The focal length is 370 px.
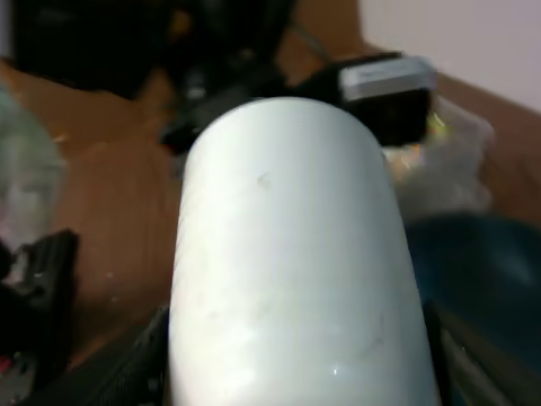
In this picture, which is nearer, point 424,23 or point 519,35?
point 519,35

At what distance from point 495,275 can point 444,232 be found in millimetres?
61

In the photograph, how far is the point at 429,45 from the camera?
2.322ft

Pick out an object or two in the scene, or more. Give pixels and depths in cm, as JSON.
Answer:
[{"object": "cup", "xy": [293, 248], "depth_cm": 8.4}]

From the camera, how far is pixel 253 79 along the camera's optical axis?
159 mm

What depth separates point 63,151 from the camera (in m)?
0.925

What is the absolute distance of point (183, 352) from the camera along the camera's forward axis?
83 mm

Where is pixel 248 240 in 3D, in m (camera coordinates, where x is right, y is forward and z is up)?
(-0.005, 0.087, -0.009)

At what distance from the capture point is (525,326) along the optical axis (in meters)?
0.306

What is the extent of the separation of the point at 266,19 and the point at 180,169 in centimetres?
10.2

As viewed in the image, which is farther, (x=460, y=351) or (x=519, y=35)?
(x=519, y=35)

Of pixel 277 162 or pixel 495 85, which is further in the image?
pixel 495 85

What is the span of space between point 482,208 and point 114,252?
1.712 feet

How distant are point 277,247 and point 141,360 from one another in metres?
0.040

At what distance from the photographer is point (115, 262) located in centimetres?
55.4

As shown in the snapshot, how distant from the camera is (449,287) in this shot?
13.93 inches

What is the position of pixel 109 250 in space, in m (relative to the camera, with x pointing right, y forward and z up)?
(-0.248, 0.578, -0.074)

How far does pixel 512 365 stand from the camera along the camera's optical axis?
7.0 centimetres
